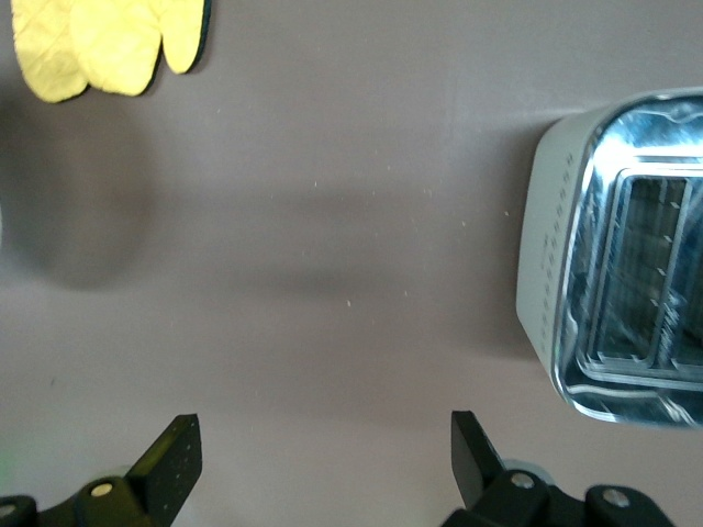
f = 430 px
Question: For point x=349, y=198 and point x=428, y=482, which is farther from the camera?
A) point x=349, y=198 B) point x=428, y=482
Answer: B) point x=428, y=482

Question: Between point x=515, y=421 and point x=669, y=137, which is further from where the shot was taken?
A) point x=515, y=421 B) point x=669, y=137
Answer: A) point x=515, y=421

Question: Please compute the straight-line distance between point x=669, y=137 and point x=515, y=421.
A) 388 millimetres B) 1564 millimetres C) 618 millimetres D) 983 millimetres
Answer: A) 388 millimetres

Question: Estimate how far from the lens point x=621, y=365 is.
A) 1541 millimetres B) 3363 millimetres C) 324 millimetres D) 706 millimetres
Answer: C) 324 millimetres

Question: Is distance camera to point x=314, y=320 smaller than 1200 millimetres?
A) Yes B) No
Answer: A) Yes

